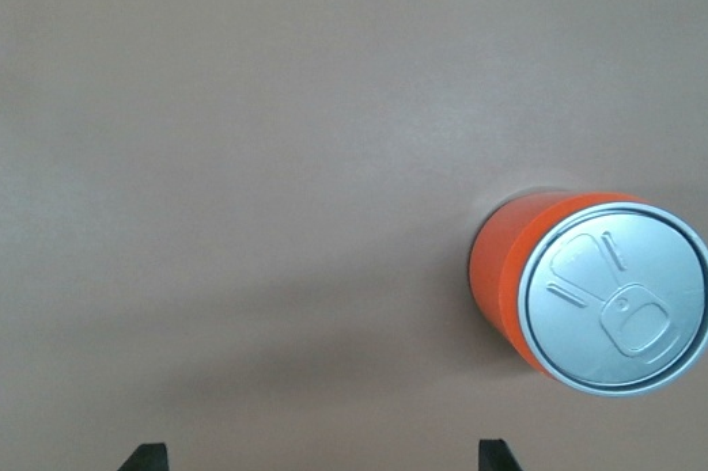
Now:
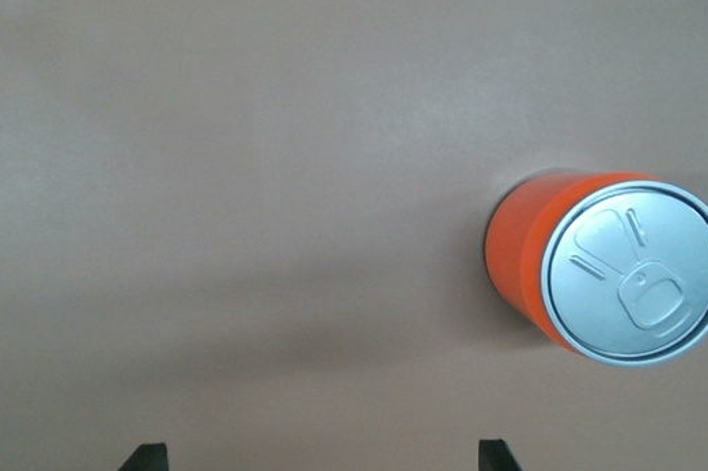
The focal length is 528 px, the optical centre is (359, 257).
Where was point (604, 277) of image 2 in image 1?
[584, 304]
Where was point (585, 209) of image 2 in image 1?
[560, 234]
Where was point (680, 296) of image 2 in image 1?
[666, 320]
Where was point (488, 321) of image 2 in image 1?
[478, 348]
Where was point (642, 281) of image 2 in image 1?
[624, 307]
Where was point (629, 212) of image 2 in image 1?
[606, 236]
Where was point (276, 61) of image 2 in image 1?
[245, 98]
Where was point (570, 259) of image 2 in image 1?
[546, 288]
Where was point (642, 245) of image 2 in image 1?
[621, 269]
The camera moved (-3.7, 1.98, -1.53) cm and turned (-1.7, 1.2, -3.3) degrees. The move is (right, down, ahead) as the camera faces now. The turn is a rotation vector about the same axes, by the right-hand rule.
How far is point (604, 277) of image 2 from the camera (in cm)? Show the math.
Same point in image 1: (584, 304)
Lens distortion: small
With the camera's turn undone = (584, 304) rotated by (1.7, -1.2, 3.3) degrees = (568, 300)
Parallax in x = 568 − 604 = -36 px
Pixels from centre = 568 − 359 = 209 px
Depth = (focal length × move right − pixels from centre × move ahead) ÷ parallax = (528 × (-3.7) − 209 × (-1.53)) ÷ (-36) = (-1953.6 − (-319.77)) ÷ (-36) = -1633.83 ÷ (-36) = 45.4 cm
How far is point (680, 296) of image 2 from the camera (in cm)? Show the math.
Same point in image 1: (666, 320)
Lens distortion: small
With the camera's turn undone = (666, 320) rotated by (1.7, -1.2, 3.3) degrees = (647, 320)
Parallax in x = 647 − 680 = -33 px
Pixels from centre = 647 − 359 = 288 px
Depth = (focal length × move right − pixels from centre × move ahead) ÷ parallax = (528 × (-3.7) − 288 × (-1.53)) ÷ (-33) = (-1953.6 − (-440.64)) ÷ (-33) = -1512.96 ÷ (-33) = 45.8 cm
